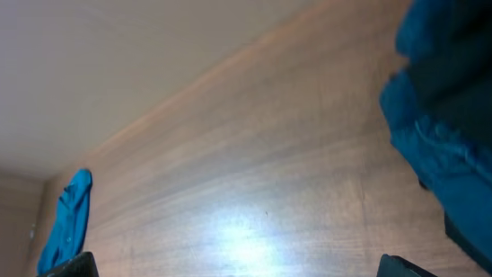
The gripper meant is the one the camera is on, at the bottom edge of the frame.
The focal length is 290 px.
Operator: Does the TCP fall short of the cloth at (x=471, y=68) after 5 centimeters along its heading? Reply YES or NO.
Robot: YES
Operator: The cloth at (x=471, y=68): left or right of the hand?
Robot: Right
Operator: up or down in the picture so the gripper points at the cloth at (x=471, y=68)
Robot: Up
